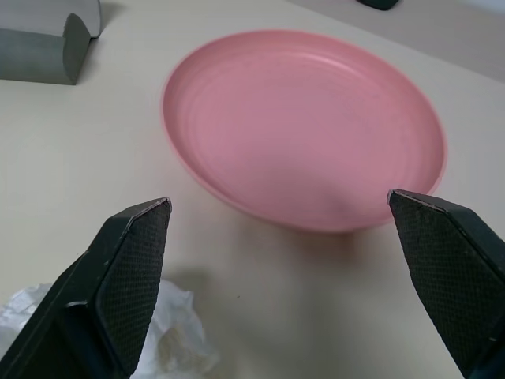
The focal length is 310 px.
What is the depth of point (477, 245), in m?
0.064
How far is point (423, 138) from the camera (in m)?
0.225
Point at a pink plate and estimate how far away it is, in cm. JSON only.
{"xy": [295, 125], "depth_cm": 23.5}
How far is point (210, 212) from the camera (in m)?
0.181
